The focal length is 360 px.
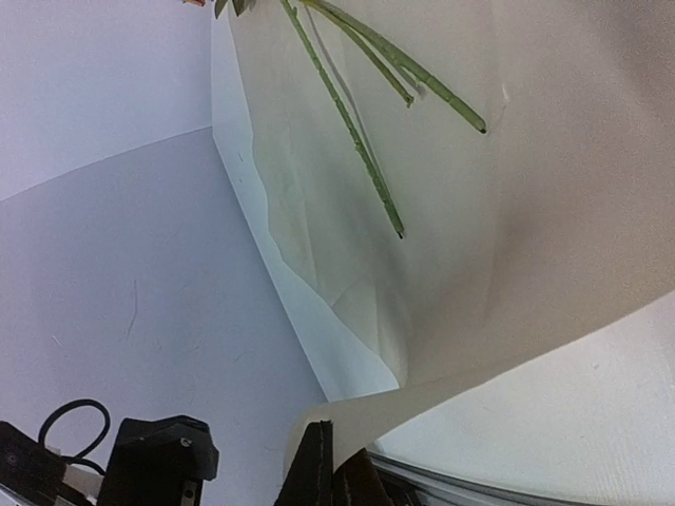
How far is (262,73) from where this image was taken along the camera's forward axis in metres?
0.370

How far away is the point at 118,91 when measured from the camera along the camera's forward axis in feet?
1.872

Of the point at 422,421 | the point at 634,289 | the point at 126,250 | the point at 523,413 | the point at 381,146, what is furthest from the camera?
the point at 126,250

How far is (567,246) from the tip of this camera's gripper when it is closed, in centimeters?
11.6

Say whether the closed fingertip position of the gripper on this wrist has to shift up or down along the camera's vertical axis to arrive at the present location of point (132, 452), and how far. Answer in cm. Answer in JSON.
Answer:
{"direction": "down", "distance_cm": 6.8}

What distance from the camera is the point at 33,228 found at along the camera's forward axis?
2.008 ft

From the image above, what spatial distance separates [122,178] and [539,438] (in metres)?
0.841

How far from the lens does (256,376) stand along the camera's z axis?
2.047ft

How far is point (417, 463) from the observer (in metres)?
0.350

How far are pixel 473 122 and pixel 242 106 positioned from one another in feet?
1.353

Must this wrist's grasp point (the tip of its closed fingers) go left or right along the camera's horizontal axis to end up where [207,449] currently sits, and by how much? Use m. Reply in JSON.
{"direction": "left", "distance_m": 0.069}

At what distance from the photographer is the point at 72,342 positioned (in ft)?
1.825

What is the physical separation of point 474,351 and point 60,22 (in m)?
0.683

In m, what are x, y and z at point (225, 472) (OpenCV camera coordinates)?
(-0.184, 0.385, 0.541)

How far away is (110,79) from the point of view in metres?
0.535

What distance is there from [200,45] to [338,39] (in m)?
0.502

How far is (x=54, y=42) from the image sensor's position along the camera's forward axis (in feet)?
1.311

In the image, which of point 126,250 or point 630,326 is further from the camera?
point 126,250

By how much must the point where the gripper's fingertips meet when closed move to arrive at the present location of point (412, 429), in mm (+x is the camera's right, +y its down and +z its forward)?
(81, 125, 235)

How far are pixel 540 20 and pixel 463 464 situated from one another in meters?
0.313

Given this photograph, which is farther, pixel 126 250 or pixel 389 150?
pixel 126 250

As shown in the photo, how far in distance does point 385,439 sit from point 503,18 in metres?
0.445

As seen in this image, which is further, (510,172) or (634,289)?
(510,172)

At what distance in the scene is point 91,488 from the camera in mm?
157

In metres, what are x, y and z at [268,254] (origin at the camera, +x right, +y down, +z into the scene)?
(-0.110, 0.002, 0.644)

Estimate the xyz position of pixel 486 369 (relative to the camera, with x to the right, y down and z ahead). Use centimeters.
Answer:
(9.6, 7.1, 20.2)

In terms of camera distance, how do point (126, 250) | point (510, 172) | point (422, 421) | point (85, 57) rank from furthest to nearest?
point (126, 250) > point (85, 57) > point (422, 421) > point (510, 172)
